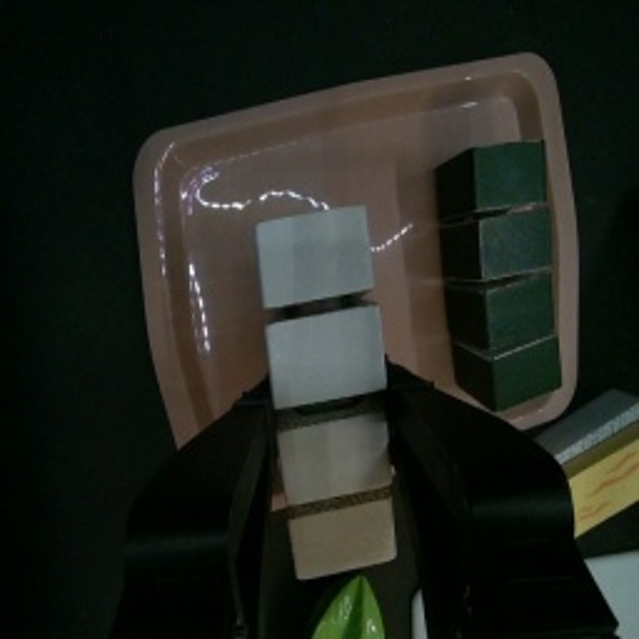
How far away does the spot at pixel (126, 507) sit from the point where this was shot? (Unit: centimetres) 17.8 centimetres
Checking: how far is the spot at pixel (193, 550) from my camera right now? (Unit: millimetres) 69 millimetres
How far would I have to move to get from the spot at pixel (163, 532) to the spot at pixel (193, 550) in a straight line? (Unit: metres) 0.006 metres
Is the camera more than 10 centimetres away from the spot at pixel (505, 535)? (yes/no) No
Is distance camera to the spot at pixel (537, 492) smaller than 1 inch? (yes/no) No
